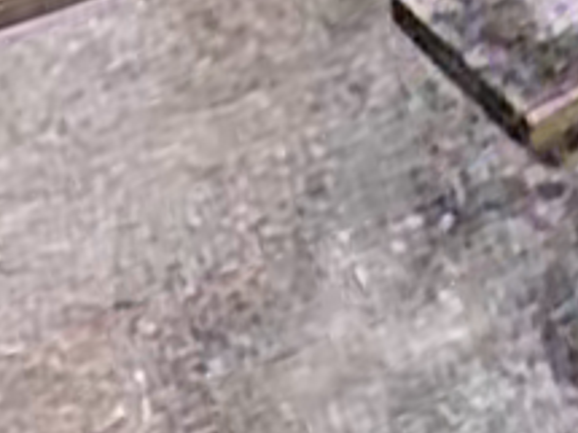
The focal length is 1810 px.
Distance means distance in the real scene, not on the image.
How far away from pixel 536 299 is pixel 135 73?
17.2cm

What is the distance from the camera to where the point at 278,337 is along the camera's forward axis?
59.5cm

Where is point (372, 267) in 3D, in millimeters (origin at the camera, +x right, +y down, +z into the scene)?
(28, 17, 616)

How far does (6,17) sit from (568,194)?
8.65 inches

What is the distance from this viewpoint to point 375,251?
620mm

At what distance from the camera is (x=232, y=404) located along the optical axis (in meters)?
0.577

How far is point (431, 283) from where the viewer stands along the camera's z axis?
613 millimetres

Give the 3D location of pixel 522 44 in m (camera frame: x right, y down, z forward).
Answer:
(0.083, -0.062, 0.664)

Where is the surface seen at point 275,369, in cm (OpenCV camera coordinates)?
(-0.4, 4.9, 58.6)

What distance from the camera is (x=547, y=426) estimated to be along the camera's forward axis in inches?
22.82

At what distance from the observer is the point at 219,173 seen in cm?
64.2

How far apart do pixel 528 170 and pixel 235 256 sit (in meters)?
0.109

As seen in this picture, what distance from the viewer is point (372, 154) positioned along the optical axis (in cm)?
64.9

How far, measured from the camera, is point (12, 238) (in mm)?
620

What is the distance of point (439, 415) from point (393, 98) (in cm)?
13.2

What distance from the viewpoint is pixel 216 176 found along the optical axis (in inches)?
25.24
